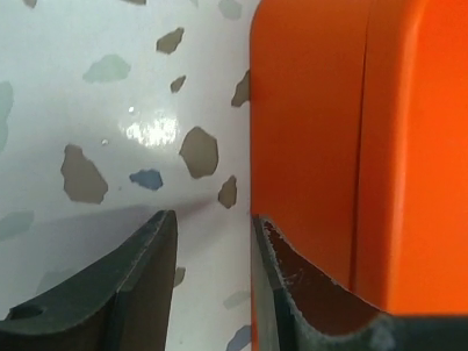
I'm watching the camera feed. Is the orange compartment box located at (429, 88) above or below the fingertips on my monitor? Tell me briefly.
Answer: The orange compartment box located at (429, 88) appears above the fingertips in the image.
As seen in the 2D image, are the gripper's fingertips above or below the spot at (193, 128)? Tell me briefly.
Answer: The gripper's fingertips appear below the spot at (193, 128) in the 2D image.
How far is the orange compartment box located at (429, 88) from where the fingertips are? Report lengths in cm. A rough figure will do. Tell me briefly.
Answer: 8 cm in a straight line.
